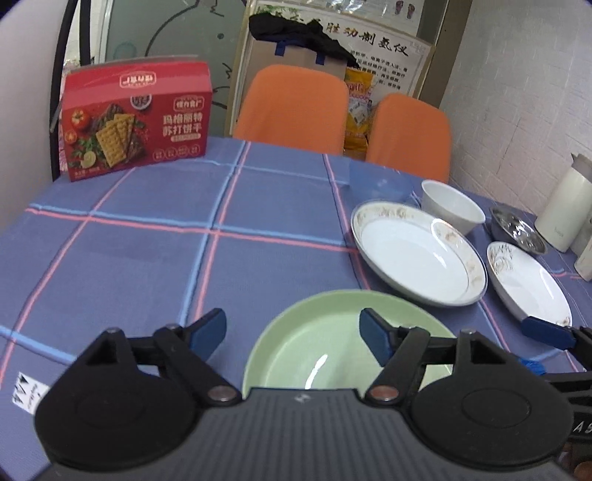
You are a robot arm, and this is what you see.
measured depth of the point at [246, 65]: 39.3 in
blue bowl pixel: [381, 181]
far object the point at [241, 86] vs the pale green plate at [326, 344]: The point at [241, 86]
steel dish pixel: [518, 229]
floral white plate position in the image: [529, 281]
